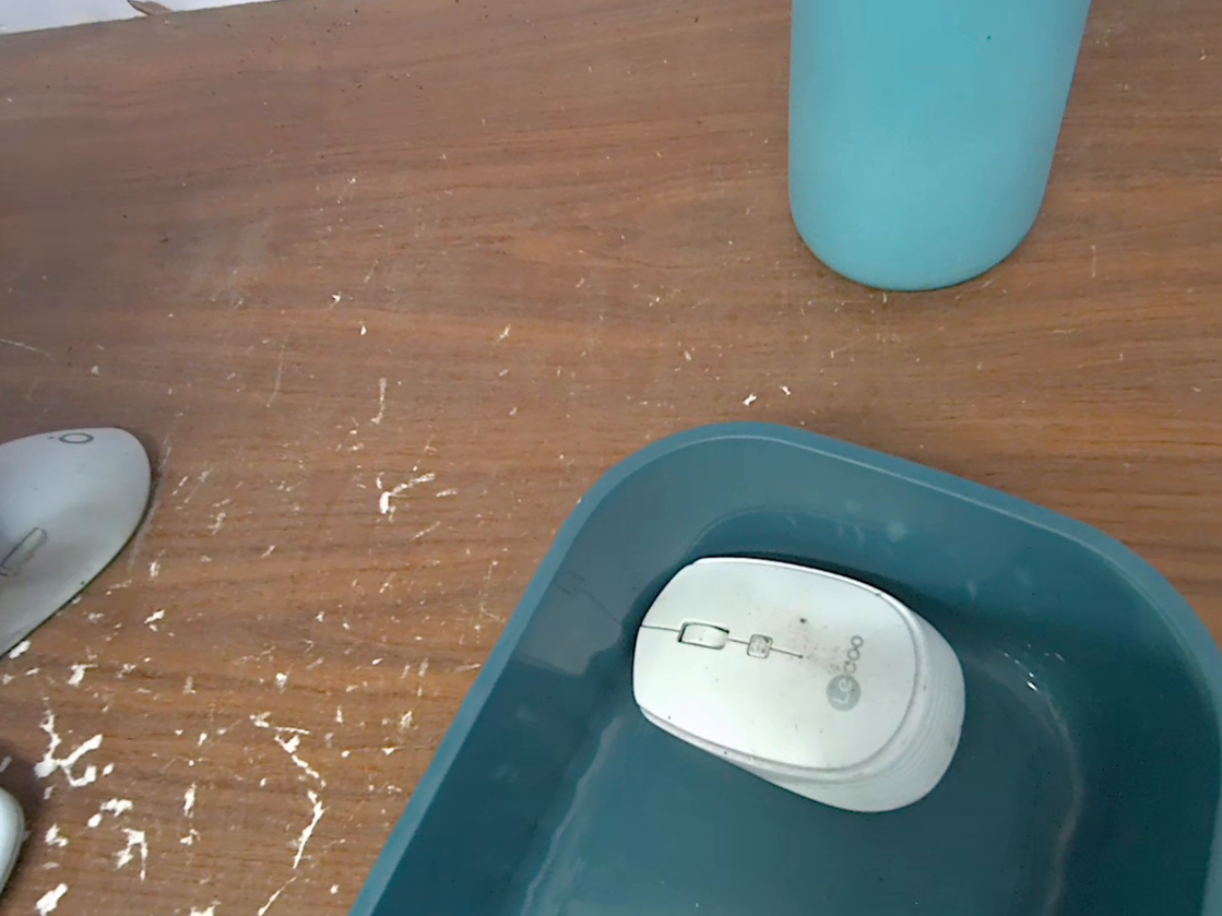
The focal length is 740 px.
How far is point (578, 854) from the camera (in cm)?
22.2
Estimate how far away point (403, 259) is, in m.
0.339
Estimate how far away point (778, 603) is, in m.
0.215
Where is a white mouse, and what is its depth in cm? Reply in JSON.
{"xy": [786, 669], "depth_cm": 20.4}
